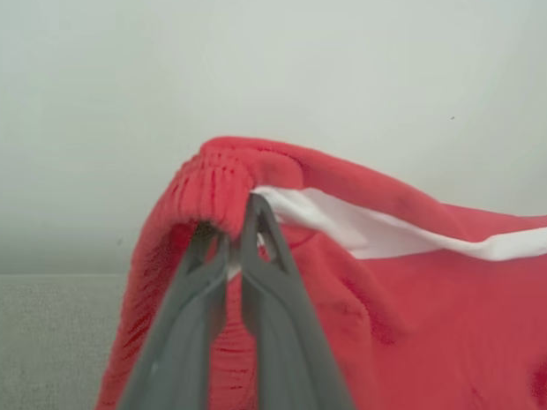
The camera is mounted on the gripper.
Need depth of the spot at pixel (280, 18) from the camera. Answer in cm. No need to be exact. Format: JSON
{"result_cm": 43}
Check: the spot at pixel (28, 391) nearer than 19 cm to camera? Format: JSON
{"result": false}
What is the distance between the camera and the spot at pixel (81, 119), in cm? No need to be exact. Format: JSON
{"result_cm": 40}
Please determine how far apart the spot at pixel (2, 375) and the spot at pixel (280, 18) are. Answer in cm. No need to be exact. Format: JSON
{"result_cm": 40}
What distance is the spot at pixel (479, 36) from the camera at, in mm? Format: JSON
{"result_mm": 572}
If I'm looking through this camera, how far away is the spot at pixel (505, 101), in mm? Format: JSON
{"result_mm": 689}
